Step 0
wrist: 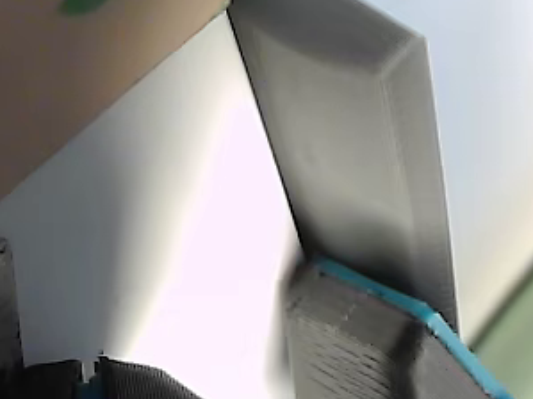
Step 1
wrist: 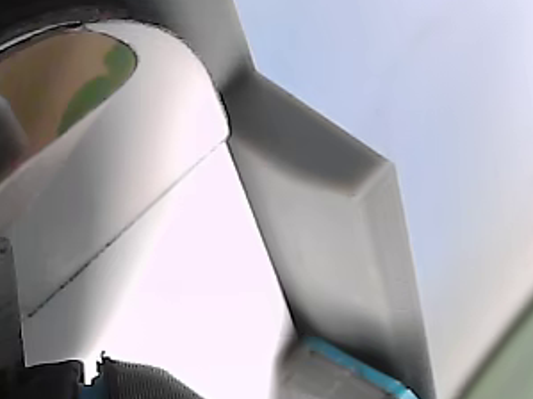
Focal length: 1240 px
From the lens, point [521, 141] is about 42.5 centimetres away.
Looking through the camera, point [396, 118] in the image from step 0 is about 11.4 centimetres away.
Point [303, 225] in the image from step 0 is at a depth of 14.3 centimetres.
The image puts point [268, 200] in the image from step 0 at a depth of 13.6 centimetres.
